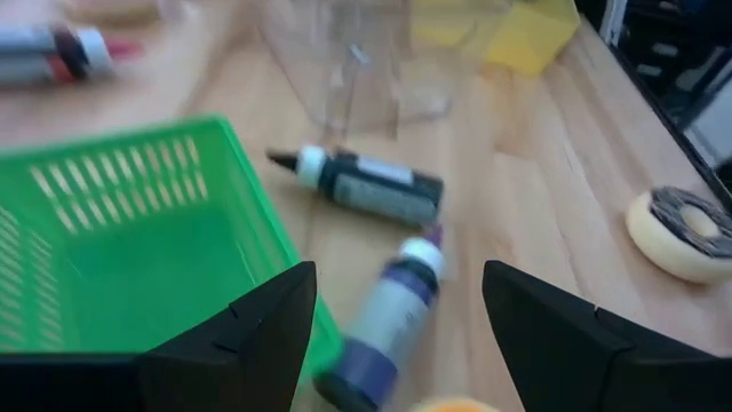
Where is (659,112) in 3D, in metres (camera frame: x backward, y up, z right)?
(-0.439, 0.116, 0.347)

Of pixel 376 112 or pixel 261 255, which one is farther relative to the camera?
pixel 376 112

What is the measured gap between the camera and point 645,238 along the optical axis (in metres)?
0.276

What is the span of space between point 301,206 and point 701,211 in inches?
11.91

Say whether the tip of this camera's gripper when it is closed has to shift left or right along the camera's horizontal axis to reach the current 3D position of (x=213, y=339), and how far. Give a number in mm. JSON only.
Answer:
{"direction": "left", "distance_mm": 36}

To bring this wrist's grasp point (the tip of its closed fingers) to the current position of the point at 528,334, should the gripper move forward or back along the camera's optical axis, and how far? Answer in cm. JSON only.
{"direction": "back", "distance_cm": 2.7}

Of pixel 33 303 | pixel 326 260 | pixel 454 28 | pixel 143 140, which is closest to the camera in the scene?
pixel 33 303

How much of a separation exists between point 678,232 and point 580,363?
0.268 m

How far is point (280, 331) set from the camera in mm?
74

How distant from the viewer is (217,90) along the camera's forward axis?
0.308 m

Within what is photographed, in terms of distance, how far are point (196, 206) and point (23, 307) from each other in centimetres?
9.6

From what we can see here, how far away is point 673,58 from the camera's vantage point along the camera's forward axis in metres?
0.654

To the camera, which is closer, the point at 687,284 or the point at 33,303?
the point at 33,303

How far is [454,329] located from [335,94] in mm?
188

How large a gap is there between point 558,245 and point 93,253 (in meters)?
0.298

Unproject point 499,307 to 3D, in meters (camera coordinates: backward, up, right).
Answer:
(-0.097, -0.026, 0.034)

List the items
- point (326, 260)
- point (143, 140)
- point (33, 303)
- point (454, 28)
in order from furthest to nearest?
point (454, 28)
point (326, 260)
point (143, 140)
point (33, 303)

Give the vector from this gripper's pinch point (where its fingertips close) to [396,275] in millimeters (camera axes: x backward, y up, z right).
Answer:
(-82, -15, 4)

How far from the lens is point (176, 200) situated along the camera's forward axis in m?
0.221

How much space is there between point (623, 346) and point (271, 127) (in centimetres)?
27.5

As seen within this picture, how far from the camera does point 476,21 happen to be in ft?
0.879

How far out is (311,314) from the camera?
0.097 metres

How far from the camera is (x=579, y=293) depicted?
24.6cm

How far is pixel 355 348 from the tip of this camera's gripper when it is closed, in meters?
0.070

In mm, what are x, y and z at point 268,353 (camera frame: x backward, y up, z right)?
(-68, -26, -19)

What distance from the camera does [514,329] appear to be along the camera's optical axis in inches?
3.51

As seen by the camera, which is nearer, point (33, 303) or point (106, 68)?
point (33, 303)
